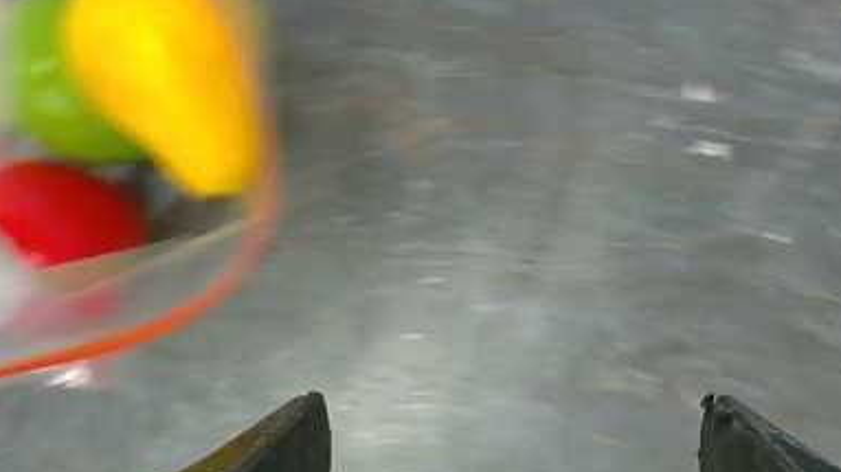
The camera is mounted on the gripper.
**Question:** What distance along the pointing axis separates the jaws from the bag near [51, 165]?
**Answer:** Approx. 18.2 cm

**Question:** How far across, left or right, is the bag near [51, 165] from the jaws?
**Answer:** 18.8 cm left

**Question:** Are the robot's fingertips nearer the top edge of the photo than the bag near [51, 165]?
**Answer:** No

